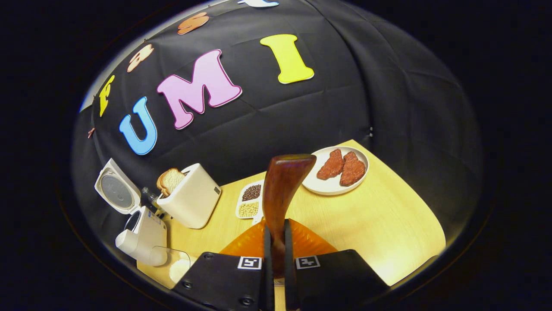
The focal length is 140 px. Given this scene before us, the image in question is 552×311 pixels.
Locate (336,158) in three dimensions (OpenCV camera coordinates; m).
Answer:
(0.175, -0.003, 0.380)

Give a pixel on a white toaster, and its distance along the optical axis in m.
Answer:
(189, 198), 0.339 m

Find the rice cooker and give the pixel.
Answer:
(142,233)

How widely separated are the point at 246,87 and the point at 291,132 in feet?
0.922

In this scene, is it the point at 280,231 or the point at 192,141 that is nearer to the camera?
the point at 280,231

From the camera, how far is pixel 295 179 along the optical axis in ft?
0.285

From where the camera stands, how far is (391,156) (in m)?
0.560

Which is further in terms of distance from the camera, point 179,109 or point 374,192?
point 179,109

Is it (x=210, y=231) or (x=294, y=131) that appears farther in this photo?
(x=294, y=131)

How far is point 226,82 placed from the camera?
44.1 cm

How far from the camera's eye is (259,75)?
44.4 cm

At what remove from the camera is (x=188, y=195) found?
13.29 inches

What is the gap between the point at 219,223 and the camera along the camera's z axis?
1.141 feet

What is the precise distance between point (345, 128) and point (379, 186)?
1.395ft

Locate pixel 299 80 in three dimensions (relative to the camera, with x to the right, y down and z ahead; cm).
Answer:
(9.2, -35.7, 46.7)

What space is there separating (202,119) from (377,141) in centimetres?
87.8

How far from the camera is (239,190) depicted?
46.0cm

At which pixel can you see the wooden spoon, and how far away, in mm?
(283, 190), 89 mm

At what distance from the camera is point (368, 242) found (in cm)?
15.7

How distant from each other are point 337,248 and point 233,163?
55.3 cm
